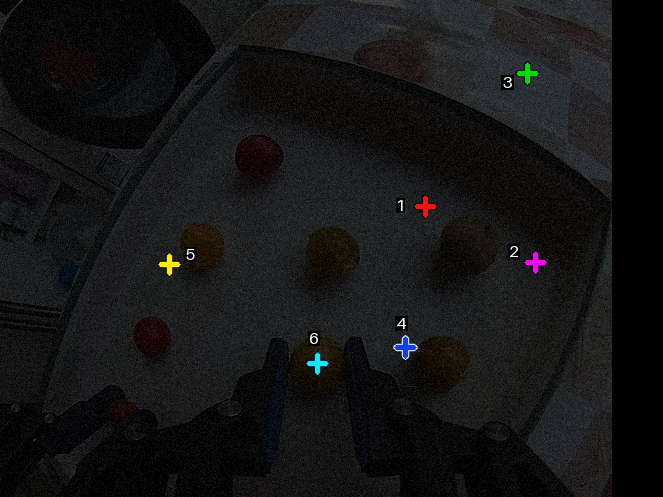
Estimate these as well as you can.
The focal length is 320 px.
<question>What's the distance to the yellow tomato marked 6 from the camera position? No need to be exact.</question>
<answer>107 millimetres</answer>
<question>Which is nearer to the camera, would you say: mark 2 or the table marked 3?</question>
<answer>Mark 2</answer>
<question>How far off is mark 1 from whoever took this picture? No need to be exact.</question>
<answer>136 millimetres</answer>
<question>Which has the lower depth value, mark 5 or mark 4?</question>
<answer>Mark 4</answer>
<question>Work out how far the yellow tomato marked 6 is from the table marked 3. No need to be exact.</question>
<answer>212 millimetres</answer>
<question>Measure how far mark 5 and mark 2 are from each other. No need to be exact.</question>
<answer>187 millimetres</answer>
